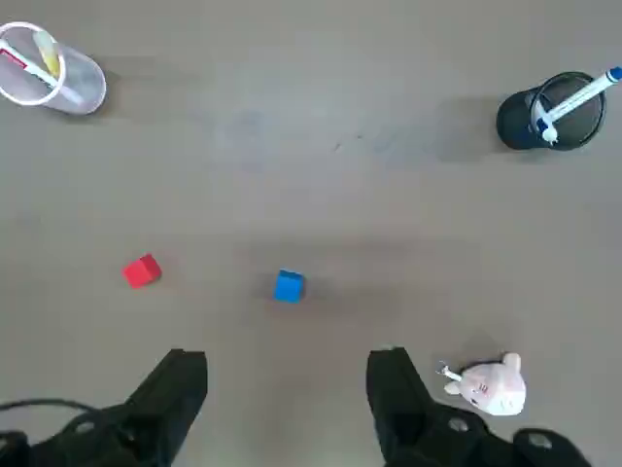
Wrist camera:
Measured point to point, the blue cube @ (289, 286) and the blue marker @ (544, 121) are 15.3 inches apart.
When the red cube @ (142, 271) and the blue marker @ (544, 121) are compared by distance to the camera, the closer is the blue marker.
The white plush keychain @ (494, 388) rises 2.5 inches from the tabletop.
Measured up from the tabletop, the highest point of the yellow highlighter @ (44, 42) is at 3.1 inches.
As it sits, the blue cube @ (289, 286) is 1.3 inches tall.
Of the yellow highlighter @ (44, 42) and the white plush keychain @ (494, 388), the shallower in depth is the yellow highlighter.
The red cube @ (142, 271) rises 1.4 inches from the tabletop.
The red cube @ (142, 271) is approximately 1.7 inches in width.
